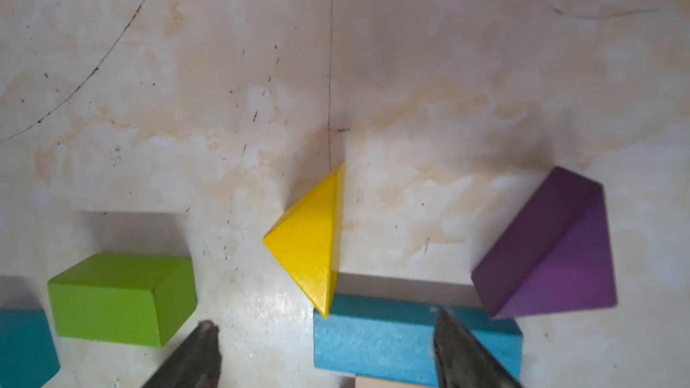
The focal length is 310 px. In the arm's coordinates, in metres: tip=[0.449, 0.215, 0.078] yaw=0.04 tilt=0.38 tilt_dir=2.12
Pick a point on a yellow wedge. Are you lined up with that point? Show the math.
Yellow wedge: pixel (308, 244)
Going straight down, the gripper lands at: (353, 252)
Gap right in the picture ~ -0.015 m
Gap up in the picture ~ 0.015 m
Picture right, in the arm's axes = (cos(yaw), sin(yaw)) = (cos(0.04), sin(0.04)) = (0.999, 0.040)
Picture up, in the arm's axes = (-sin(yaw), cos(yaw)) = (-0.040, 0.999)
Move = gap right * picture right + gap up * picture up = -0.015 * (0.999, 0.040) + 0.015 * (-0.040, 0.999) = (-0.016, 0.014) m
New position = tip + move = (0.449, 0.215) + (-0.016, 0.014) = (0.433, 0.229) m
Distance to move = sqrt((-0.016)**2 + 0.014**2) = 0.021 m
Lined up (within 0.02 m)? 0.021 >= 0.02, so no
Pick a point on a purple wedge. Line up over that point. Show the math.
Purple wedge: pixel (552, 256)
Going straight down, the gripper lands at: (353, 252)
Gap right in the picture ~ 0.074 m
Gap up in the picture ~ 0.017 m
Picture right, in the arm's axes = (cos(yaw), sin(yaw)) = (cos(0.04), sin(0.04)) = (0.999, 0.040)
Picture up, in the arm's axes = (-sin(yaw), cos(yaw)) = (-0.040, 0.999)
Move = gap right * picture right + gap up * picture up = 0.074 * (0.999, 0.040) + 0.017 * (-0.040, 0.999) = (0.073, 0.020) m
New position = tip + move = (0.449, 0.215) + (0.073, 0.020) = (0.522, 0.235) m
Distance to move = sqrt(0.073**2 + 0.020**2) = 0.076 m
Lined up before the move (within 0.02 m)? 0.076 >= 0.02, so no
